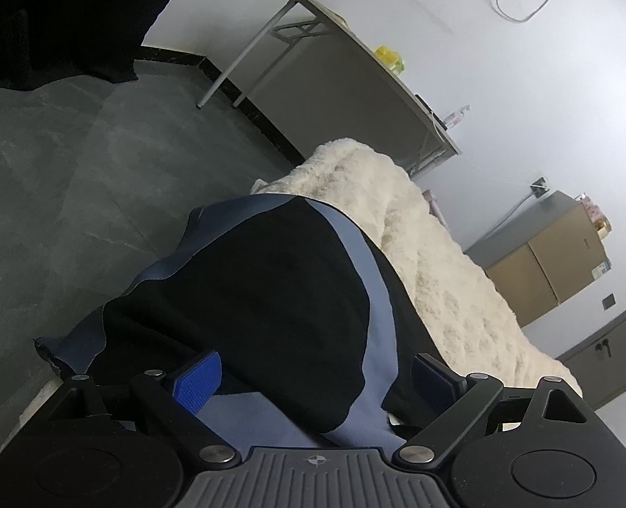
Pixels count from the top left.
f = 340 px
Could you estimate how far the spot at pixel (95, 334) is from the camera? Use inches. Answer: 6.5 inches
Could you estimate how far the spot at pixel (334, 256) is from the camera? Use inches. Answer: 12.1 inches
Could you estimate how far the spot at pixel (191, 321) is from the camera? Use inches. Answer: 7.3 inches
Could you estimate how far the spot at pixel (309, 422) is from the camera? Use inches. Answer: 6.9 inches
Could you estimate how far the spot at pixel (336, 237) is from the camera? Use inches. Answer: 13.1 inches
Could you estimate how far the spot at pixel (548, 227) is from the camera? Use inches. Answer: 46.6 inches
